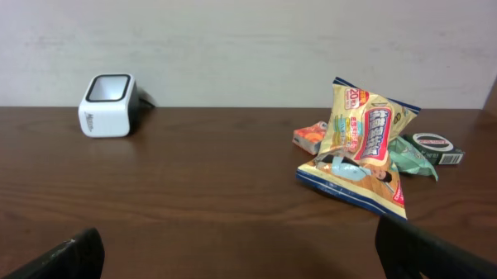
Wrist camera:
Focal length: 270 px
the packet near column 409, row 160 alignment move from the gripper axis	25 cm to the right; 10 cm down.
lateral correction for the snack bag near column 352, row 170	15 cm to the right.
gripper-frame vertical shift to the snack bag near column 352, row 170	9 cm down.
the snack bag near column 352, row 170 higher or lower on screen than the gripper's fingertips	Higher.
